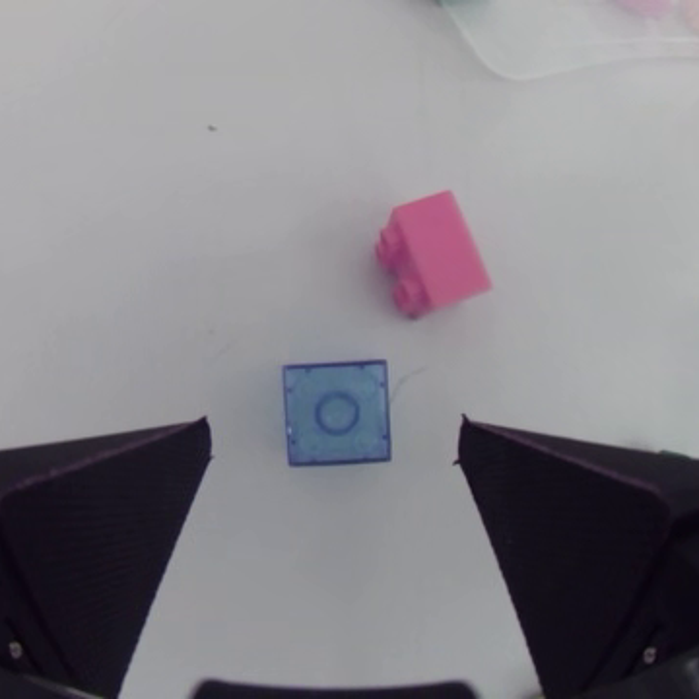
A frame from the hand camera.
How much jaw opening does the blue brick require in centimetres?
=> ~3.1 cm
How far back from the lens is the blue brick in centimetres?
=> ~12.6 cm
